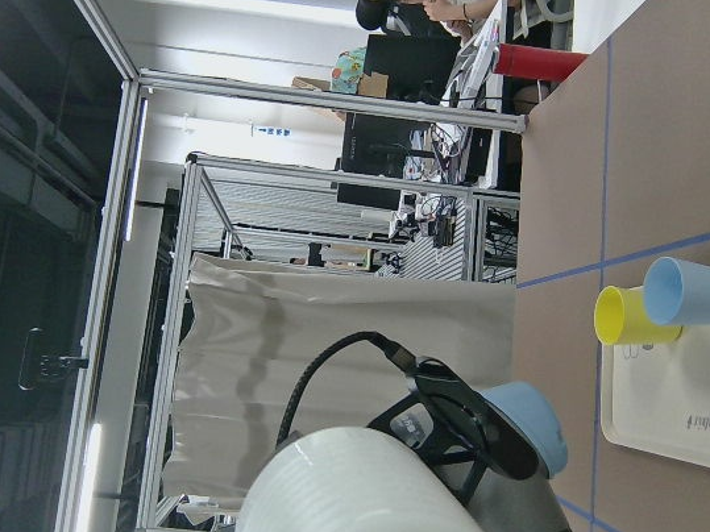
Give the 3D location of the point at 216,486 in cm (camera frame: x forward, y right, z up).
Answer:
(188.1, -42.9, -68.4)

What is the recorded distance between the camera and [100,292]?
130.0cm

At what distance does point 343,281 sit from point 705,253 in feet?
4.182

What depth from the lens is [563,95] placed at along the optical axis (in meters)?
1.244

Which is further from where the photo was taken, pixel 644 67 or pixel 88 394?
pixel 88 394

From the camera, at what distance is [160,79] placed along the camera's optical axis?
1363 mm

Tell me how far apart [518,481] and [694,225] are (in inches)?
21.70

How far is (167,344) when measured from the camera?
188.9 centimetres

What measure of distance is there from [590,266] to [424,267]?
1541mm

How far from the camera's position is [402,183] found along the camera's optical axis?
204.9 cm

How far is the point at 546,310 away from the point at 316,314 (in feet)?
2.869

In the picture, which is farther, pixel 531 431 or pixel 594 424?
pixel 594 424

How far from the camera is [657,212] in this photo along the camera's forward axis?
863 mm

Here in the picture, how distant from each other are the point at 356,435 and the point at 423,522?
0.253ft

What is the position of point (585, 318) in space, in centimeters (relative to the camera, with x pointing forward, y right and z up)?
(104.8, 39.1, -8.8)

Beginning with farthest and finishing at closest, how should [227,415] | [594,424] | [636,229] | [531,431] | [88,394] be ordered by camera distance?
[227,415] > [88,394] > [594,424] > [636,229] > [531,431]

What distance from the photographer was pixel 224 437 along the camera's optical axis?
1.879 metres

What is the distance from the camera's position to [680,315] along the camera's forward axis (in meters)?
0.655

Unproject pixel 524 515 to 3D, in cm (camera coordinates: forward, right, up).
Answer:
(35.7, 9.8, -14.5)

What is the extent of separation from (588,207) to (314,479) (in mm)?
935

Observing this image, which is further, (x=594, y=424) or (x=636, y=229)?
(x=594, y=424)

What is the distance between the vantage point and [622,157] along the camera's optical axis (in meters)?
0.975

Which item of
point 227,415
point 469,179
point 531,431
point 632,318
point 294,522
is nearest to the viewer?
point 294,522
